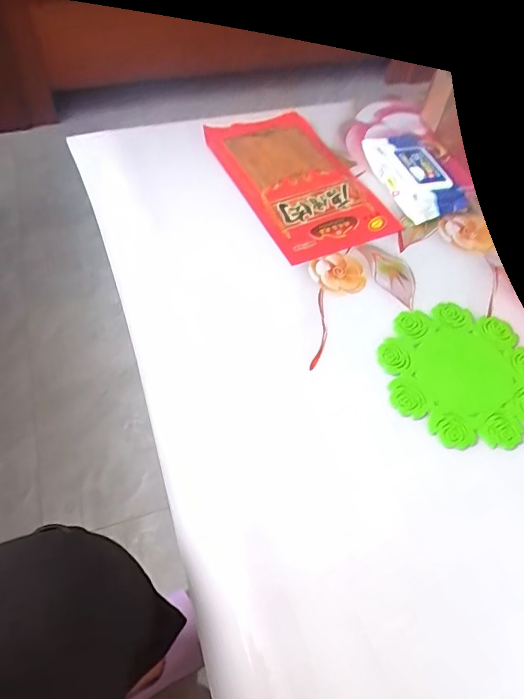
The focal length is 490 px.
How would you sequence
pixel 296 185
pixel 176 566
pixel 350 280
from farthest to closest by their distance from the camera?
pixel 176 566, pixel 296 185, pixel 350 280

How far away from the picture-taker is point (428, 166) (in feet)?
2.247

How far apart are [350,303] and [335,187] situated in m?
0.201

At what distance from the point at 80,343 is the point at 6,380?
175mm

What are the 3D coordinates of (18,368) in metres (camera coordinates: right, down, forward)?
(-0.502, 0.038, 1.012)

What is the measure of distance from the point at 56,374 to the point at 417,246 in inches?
29.45

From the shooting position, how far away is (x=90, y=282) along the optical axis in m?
1.163

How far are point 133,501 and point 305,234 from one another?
1.752ft

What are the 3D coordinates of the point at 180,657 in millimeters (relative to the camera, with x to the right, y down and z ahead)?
(-107, 407, 648)

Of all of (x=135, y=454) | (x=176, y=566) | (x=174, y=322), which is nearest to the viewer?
(x=174, y=322)

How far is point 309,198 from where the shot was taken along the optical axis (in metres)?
0.668

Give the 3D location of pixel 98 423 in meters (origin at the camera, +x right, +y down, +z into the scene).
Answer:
(-0.295, 0.135, 0.889)

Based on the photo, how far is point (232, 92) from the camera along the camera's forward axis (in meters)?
2.301

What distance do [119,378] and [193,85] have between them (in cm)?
170.2

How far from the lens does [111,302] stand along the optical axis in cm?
104.0

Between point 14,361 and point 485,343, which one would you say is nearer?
point 485,343

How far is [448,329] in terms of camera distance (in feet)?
1.797

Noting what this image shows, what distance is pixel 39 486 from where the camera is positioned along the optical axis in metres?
0.853

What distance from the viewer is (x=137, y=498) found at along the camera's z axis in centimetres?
84.1

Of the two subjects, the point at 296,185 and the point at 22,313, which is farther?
the point at 22,313

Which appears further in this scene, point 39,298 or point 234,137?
point 39,298

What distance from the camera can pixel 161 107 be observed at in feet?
6.783

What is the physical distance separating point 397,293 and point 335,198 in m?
0.174
